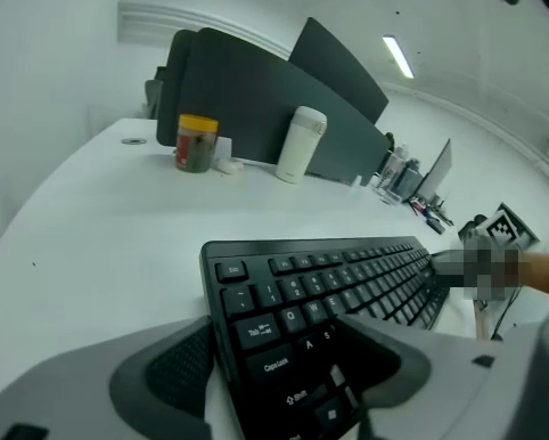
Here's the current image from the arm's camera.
Input: I'm trying to tell which is farther from the camera, the keyboard at (336,287) or the spot at pixel (294,221). Reply in plain English.
Output: The spot at pixel (294,221) is the farther one.
Input: I'm trying to tell which is farther from the camera, the spot at pixel (180,214) or the spot at pixel (408,120). Reply in plain English.
Output: The spot at pixel (408,120) is the farther one.
Input: I'm trying to tell which is farther from the camera, the spot at pixel (294,125) or the spot at pixel (390,91). Reply in plain English.
Output: The spot at pixel (390,91) is the farther one.
Input: I'm trying to tell which is farther from the camera, the spot at pixel (366,208) or the spot at pixel (268,181). Reply in plain English.
Output: The spot at pixel (366,208) is the farther one.
Input: Let me check the distance from the keyboard at (336,287) to the spot at pixel (294,125). I need it in centimetres. Reply in plain English.
Output: I'd say 34.0 cm.
Input: Distance between the spot at pixel (390,91) and the spot at pixel (268,181) please
I need it in centimetres. Reply in plain English.
Output: About 466.9 cm apart.
